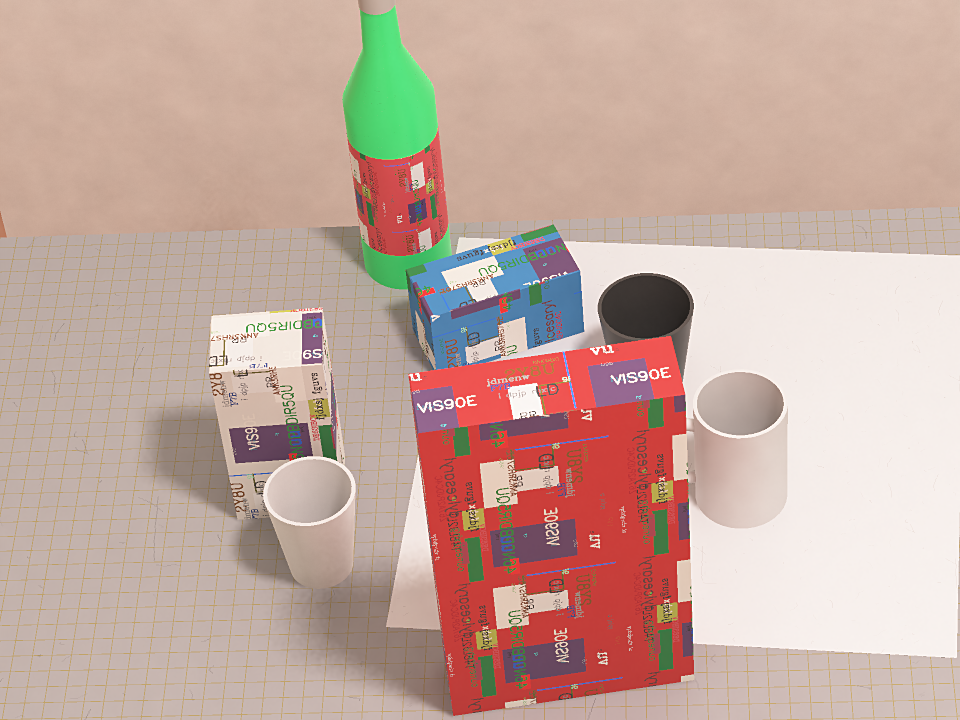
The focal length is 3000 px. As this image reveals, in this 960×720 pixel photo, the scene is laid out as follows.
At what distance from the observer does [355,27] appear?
2.820 metres

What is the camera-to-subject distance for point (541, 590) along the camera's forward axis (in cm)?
215.7

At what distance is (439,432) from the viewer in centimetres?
202.5

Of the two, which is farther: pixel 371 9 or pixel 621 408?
pixel 371 9

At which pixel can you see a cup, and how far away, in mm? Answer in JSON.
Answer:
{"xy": [314, 518], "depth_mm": 2359}

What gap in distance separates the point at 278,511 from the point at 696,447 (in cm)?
32.8

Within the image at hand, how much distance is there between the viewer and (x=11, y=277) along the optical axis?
261.4 cm

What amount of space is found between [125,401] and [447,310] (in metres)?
0.285

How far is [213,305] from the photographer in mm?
2572

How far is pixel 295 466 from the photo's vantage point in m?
2.323

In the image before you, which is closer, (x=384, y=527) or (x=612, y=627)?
(x=612, y=627)

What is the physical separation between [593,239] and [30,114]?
63.4 centimetres

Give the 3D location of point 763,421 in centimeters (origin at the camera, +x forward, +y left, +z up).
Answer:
(236.1, -22.3, -4.8)

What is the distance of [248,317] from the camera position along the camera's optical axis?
7.595ft

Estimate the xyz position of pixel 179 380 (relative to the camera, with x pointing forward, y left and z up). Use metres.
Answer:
(2.513, 0.252, -0.017)

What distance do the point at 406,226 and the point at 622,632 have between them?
472mm

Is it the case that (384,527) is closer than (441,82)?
Yes

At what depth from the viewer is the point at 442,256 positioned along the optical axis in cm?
256.5
